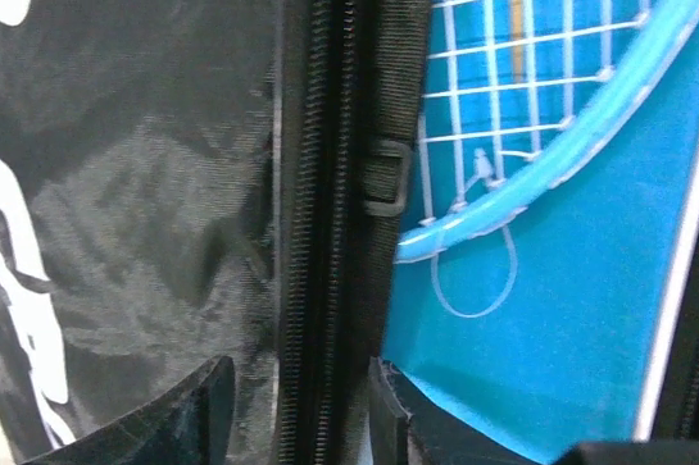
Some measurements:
What lateral correction lines the TCP up with the blue cover at (564, 292)? Report lengths in cm. Tell me briefly.
=> Roughly 6.2 cm right.
